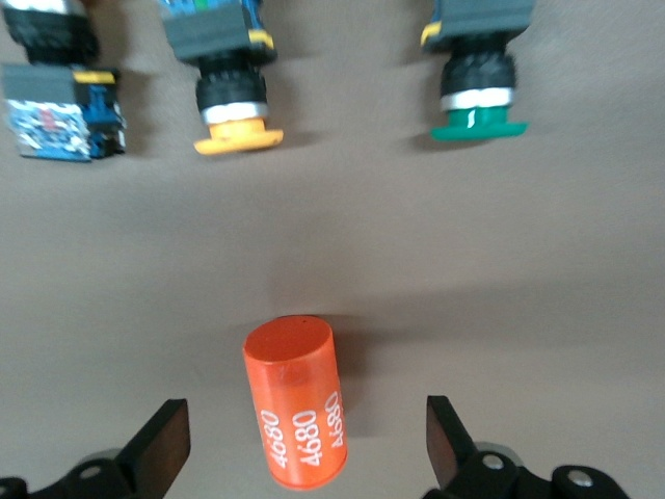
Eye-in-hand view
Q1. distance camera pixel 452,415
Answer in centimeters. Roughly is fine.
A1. 13 cm

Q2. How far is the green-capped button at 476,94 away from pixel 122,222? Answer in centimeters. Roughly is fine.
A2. 19 cm

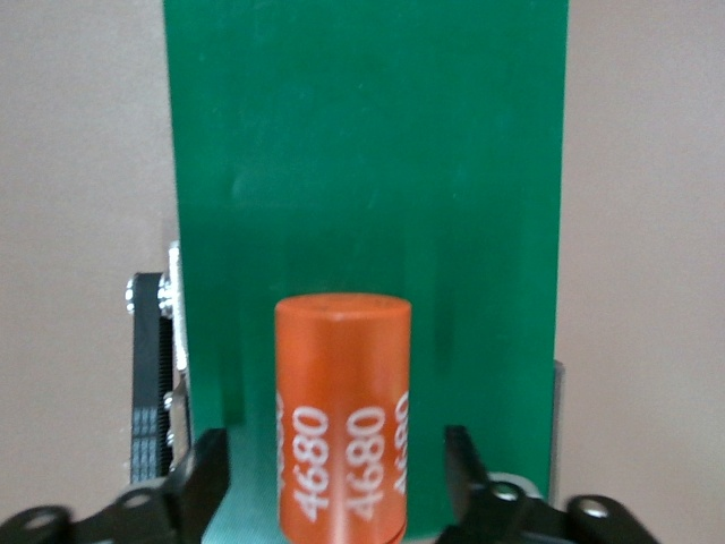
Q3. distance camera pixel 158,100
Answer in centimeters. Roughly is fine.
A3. 21 cm

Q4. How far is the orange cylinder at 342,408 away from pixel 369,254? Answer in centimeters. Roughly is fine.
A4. 6 cm

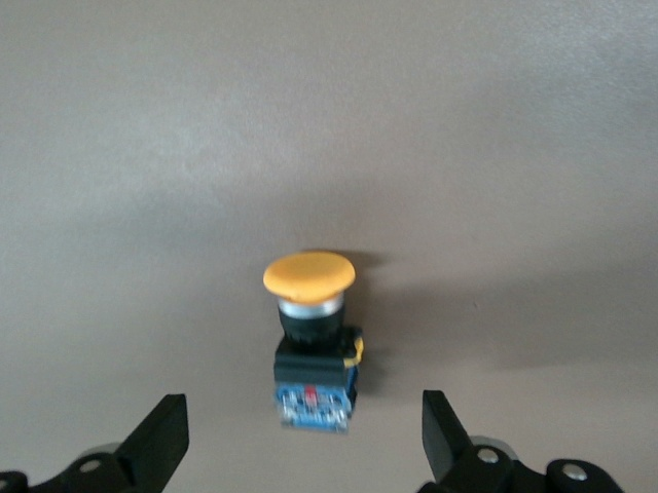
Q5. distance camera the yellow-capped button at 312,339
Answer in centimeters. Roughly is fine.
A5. 17 cm

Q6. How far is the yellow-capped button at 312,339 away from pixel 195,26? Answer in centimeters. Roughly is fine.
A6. 14 cm

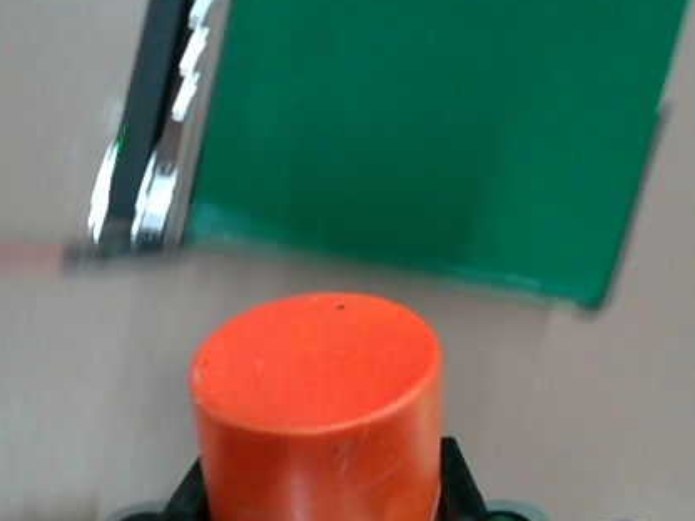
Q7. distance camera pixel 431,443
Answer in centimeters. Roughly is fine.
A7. 13 cm

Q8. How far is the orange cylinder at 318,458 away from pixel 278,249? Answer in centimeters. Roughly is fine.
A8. 11 cm

